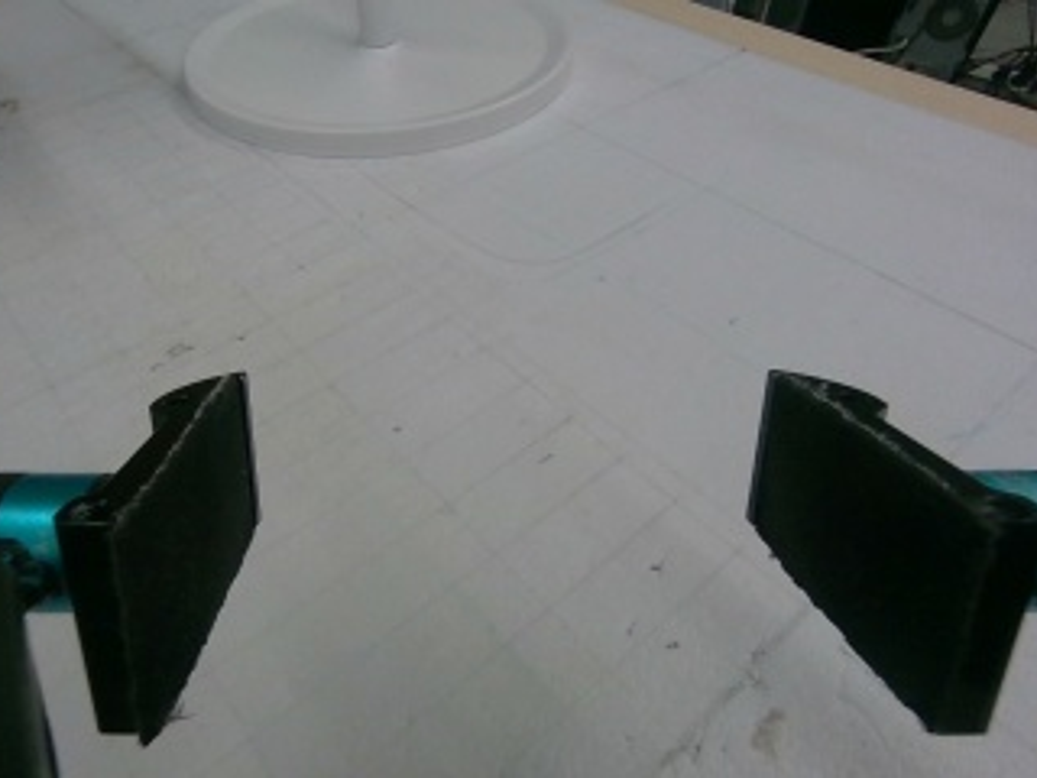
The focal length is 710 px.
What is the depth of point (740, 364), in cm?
22.0
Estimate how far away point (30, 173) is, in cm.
32.4
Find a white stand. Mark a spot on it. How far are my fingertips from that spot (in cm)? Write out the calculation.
Where the fingertips would meet: at (485, 429), depth ≈ 11.2 cm
White stand: at (387, 76), depth ≈ 35.3 cm
Ahead = object depth − fingertip depth = 35.3 − 11.2 = 24.1 cm
Right of the fingertips ≈ -3.0 cm
Down from the fingertips ≈ -16.3 cm
Distance = √(ahead² + right² + down²) = √(24.1² + (-3.0)² + (-16.3)²) = 29.2 cm
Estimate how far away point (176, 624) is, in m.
0.079
